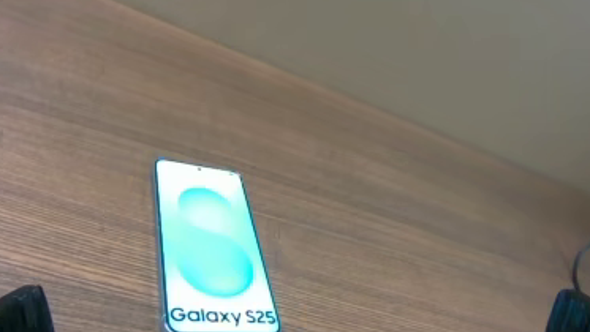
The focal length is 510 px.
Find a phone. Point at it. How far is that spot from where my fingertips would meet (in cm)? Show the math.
Where the fingertips would meet: pixel (302, 314), depth ≈ 9.5 cm
Phone: pixel (220, 310), depth ≈ 29.6 cm
Forward = object depth − fingertip depth = 29.6 − 9.5 = 20.1 cm
Right of the fingertips ≈ -4.9 cm
Down from the fingertips ≈ 6.9 cm
Distance = √(forward² + right² + down²) = √(20.1² + (-4.9)² + 6.9²) = 21.8 cm
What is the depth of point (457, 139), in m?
0.724
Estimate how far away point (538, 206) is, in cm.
66.5
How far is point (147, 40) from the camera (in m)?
0.534
